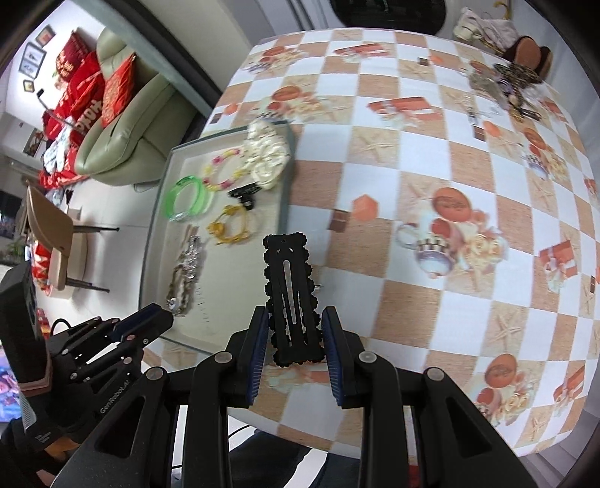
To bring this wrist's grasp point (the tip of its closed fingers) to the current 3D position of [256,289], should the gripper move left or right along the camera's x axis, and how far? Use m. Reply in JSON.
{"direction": "left", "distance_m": 0.044}

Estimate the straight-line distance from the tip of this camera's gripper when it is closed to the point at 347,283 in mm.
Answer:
118

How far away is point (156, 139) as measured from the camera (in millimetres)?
797

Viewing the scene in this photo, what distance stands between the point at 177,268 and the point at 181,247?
0.03 metres

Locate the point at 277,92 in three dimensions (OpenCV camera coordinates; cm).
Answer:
(-2.8, -27.7, 31.9)

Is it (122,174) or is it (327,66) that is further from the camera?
(122,174)

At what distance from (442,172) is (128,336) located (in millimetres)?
357

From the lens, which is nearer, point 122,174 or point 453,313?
point 453,313

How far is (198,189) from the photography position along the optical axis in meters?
0.30

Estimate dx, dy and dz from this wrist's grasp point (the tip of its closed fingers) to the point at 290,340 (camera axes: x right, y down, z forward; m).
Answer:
(-0.003, 0.009, -0.009)

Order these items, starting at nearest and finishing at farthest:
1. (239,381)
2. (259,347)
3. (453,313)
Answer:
(239,381)
(259,347)
(453,313)

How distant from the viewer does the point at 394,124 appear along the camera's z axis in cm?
24.8

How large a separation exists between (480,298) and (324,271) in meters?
0.18

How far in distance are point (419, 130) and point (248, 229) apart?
25.9 cm

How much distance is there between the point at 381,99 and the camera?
0.26 metres

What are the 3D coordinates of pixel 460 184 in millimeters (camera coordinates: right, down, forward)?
(195, -85, 210)

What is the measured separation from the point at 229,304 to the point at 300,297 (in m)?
0.17

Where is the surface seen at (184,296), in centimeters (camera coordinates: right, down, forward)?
(-14.8, 5.4, 28.6)

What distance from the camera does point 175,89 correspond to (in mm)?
746

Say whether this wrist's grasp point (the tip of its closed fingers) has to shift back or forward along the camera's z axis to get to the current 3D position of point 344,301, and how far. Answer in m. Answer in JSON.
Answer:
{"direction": "forward", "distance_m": 0.102}

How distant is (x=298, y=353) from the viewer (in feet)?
0.38

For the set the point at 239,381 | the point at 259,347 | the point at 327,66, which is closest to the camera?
the point at 239,381

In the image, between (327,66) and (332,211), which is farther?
(327,66)

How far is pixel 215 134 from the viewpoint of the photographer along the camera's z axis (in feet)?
0.96

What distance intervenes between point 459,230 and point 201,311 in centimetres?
32.4

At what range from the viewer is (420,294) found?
0.21 metres

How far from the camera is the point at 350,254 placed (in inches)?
9.40
